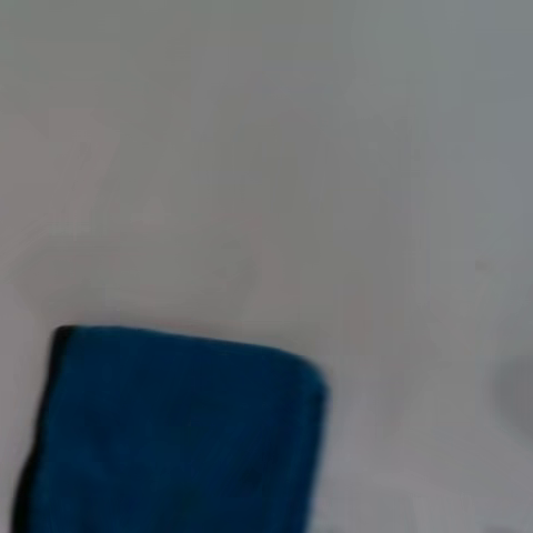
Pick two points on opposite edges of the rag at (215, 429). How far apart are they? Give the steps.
Real size: about 11.9 cm
Endpoints: (37, 429), (322, 429)
Size in the image = 322 - 37 = 285 px
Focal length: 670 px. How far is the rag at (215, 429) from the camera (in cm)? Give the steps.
Distance = focal length * real size / size in the image = 670 * 11.9 / 285 = 28.0 cm
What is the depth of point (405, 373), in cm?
27.4
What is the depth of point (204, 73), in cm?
36.5
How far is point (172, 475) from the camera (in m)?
0.267
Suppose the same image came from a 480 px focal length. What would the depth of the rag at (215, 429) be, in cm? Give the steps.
Distance = focal length * real size / size in the image = 480 * 11.9 / 285 = 20.0 cm
